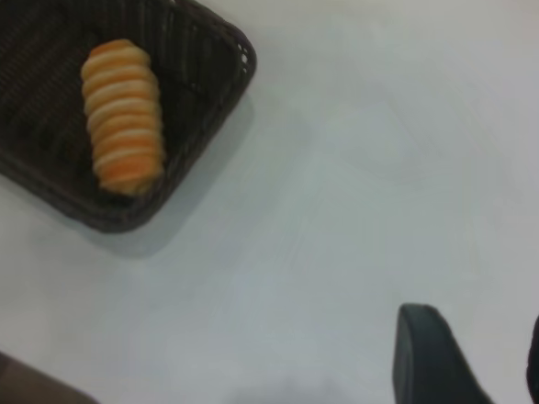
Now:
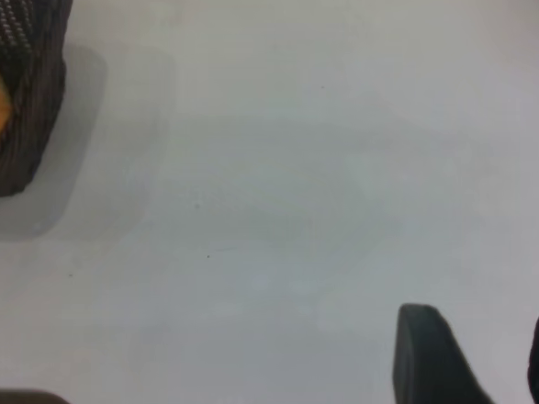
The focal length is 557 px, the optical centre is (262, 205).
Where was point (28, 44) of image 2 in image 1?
[193, 79]
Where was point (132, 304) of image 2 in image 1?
[193, 357]
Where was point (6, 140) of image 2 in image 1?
[149, 201]
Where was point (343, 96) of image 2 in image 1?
[451, 236]
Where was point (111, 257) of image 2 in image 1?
[191, 306]
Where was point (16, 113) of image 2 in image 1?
[166, 178]
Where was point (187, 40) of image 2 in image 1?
[332, 120]
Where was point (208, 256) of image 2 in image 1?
[272, 341]
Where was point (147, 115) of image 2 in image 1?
[269, 182]
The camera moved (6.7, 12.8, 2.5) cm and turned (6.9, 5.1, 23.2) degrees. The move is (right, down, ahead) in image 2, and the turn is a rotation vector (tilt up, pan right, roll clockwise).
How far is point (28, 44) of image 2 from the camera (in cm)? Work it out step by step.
Same point in image 1: (193, 79)
Lens distortion: small
With the camera's turn undone = (193, 79) rotated by (-6.9, -5.1, -23.2) degrees = (114, 192)
Disparity in y = 192 - 44 = 148 px
Pixels from centre = 192 - 205 = -13 px
Depth = (focal length * move down - pixels from centre * move ahead) / disparity = (557 * 12.8 - (-13) * 2.5) / 148 = (7129.6 - (-32.5)) / 148 = 7162.1 / 148 = 48.4 cm
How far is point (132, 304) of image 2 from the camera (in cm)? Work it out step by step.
Same point in image 1: (193, 357)
Lens distortion: small
With the camera's turn undone = (193, 357) rotated by (-6.9, -5.1, -23.2) degrees = (223, 458)
Disparity in y = 458 - 304 = 154 px
Pixels from centre = 458 - 205 = 253 px
Depth = (focal length * move down - pixels from centre * move ahead) / disparity = (557 * 12.8 - 253 * 2.5) / 154 = (7129.6 - 632.5) / 154 = 6497.1 / 154 = 42.2 cm
